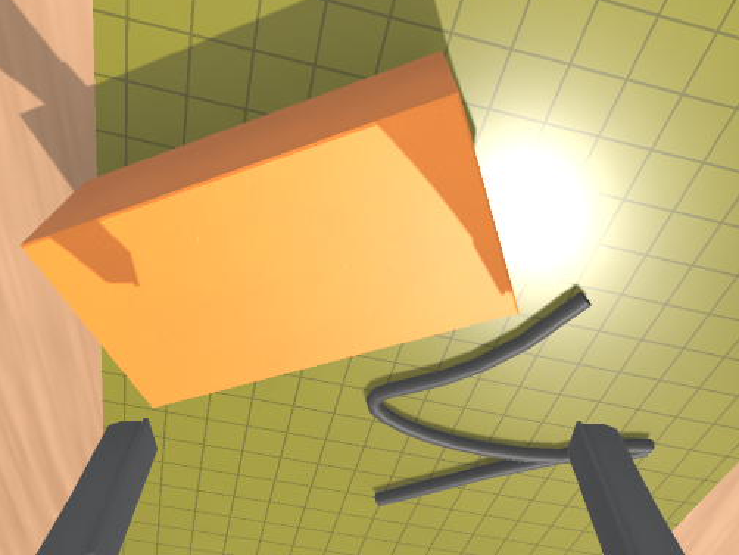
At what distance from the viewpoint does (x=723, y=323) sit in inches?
6.62

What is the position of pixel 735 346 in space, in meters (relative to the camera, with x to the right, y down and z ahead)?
(0.112, 0.021, 0.173)

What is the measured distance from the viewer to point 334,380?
18.4 centimetres

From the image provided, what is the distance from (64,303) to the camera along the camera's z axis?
0.17 meters

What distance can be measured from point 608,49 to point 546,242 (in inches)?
2.00

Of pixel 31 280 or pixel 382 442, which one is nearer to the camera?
pixel 31 280

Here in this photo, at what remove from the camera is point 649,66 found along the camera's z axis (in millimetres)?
126

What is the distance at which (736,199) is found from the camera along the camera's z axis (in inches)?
5.70

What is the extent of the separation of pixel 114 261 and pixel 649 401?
0.17 meters

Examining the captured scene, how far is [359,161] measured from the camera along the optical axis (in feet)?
0.34

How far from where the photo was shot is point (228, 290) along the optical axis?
0.12 m

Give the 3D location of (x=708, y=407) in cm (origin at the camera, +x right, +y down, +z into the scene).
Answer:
(11.3, 4.3, 18.9)

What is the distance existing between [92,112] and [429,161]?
0.09m

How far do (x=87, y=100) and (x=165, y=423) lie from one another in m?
0.11

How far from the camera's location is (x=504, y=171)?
0.462ft
